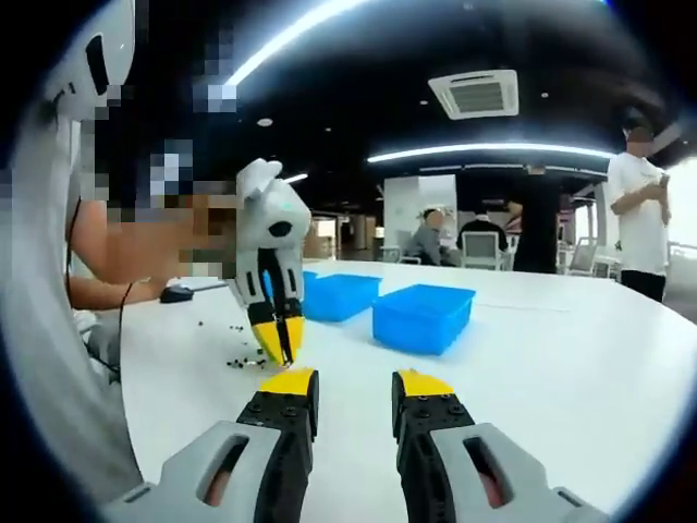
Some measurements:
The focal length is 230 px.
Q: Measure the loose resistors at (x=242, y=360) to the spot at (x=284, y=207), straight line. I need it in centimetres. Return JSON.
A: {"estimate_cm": 19.1}
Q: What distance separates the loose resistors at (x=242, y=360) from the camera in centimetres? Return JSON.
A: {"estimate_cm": 24.0}
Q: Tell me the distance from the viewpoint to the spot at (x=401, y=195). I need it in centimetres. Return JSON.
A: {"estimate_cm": 445.4}
